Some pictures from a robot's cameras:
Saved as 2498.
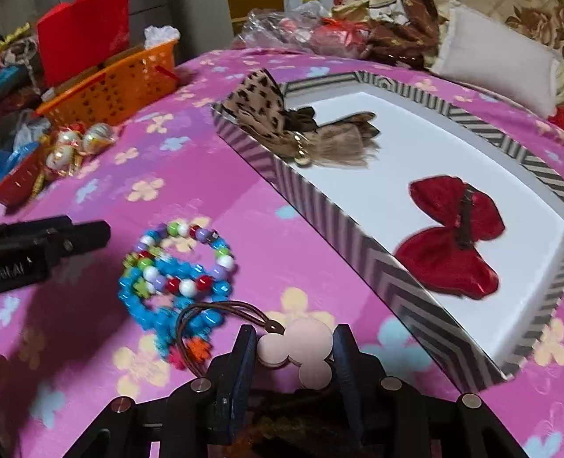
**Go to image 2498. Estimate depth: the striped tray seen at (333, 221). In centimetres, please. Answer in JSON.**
{"answer_cm": 14.1}

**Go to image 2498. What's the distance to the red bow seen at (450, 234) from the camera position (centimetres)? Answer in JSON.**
{"answer_cm": 14.0}

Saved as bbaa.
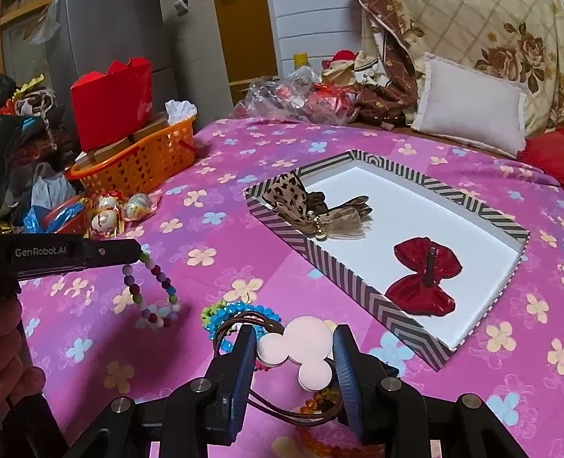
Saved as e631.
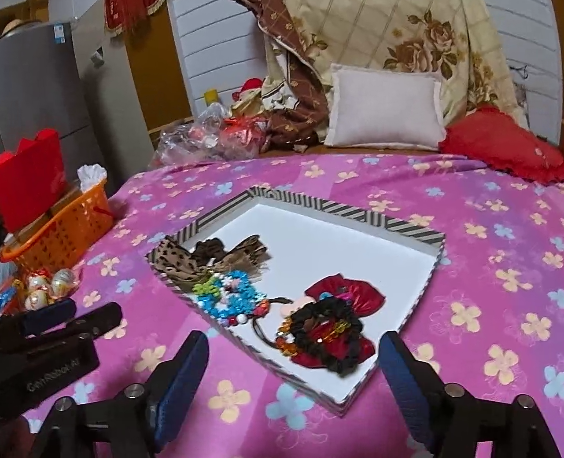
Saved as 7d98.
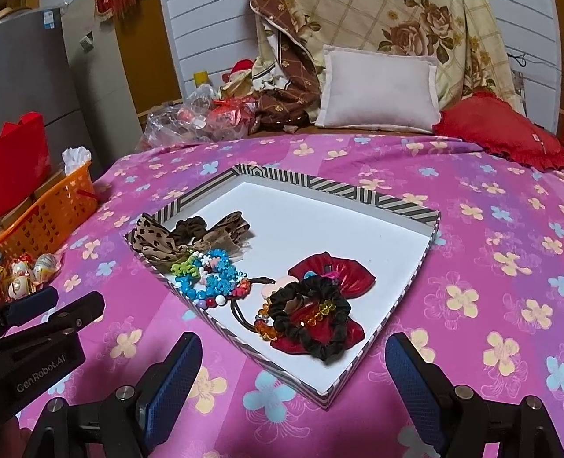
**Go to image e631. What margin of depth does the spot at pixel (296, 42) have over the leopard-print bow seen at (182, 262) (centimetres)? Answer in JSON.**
{"answer_cm": 49.4}

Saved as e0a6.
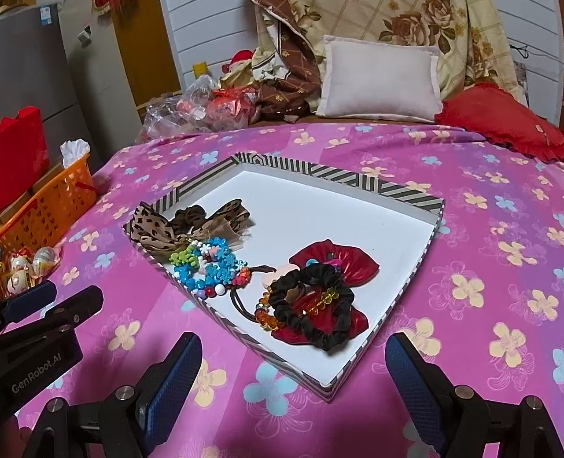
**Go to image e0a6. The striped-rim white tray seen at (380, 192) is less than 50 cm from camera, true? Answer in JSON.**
{"answer": true}

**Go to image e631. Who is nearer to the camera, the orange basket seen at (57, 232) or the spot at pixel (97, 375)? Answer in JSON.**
{"answer": "spot at pixel (97, 375)"}

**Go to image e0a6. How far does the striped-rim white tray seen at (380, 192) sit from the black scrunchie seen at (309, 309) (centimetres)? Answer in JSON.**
{"answer_cm": 17.9}

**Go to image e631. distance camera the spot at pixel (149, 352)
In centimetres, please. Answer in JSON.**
{"answer_cm": 24.9}

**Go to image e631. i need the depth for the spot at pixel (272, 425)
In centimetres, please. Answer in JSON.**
{"answer_cm": 16.9}

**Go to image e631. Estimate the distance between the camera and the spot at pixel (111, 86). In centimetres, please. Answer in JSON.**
{"answer_cm": 127.6}

